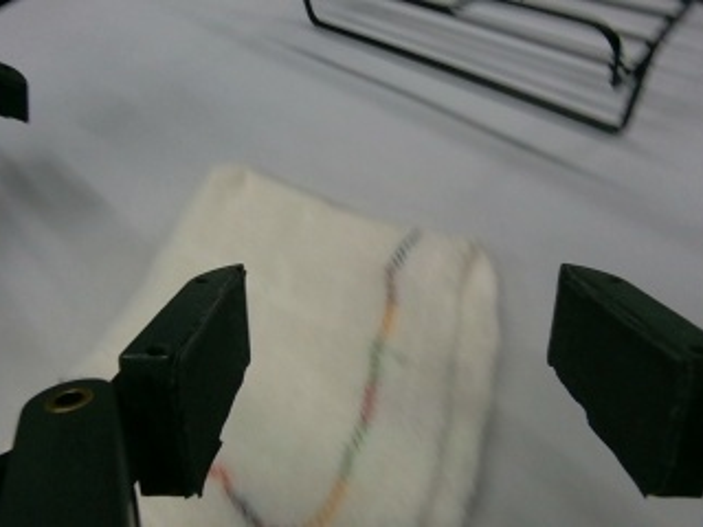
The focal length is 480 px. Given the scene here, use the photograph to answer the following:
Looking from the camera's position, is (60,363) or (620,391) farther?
(60,363)

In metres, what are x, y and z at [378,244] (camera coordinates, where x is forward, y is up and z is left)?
(0.197, 0.008, -0.011)

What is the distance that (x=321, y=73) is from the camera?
27.0 cm

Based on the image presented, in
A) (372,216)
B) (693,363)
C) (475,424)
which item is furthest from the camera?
(372,216)

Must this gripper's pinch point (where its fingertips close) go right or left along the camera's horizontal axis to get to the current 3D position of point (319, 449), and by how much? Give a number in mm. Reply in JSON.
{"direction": "left", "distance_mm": 21}

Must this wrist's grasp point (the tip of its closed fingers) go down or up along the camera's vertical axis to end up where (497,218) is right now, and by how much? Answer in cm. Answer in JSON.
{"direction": "up", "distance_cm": 2.7}

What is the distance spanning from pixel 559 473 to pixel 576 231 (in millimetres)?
90

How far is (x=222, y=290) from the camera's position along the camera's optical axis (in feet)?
0.28

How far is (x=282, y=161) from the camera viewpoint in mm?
236

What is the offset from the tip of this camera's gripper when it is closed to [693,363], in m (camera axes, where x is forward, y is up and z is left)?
(-0.047, -0.005, -0.037)

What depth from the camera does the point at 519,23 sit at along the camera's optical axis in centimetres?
26.1

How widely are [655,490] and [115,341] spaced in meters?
0.19

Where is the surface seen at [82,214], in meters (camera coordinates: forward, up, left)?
(0.243, 0.025, 0.137)

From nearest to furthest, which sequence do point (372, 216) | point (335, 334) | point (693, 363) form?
point (693, 363)
point (335, 334)
point (372, 216)

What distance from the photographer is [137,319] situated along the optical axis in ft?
0.65

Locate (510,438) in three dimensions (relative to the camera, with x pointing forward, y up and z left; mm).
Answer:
(147, -54, -49)

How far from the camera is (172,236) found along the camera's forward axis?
0.22 metres

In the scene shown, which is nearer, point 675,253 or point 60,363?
point 675,253

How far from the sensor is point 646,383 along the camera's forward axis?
0.07m

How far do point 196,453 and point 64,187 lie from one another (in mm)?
238

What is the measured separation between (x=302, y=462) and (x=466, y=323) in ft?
0.24

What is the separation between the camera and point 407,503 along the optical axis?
0.466 feet

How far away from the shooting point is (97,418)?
0.200 feet

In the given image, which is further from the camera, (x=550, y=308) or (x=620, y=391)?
(x=550, y=308)

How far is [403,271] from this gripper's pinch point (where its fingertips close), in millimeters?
76

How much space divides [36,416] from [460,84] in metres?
0.23
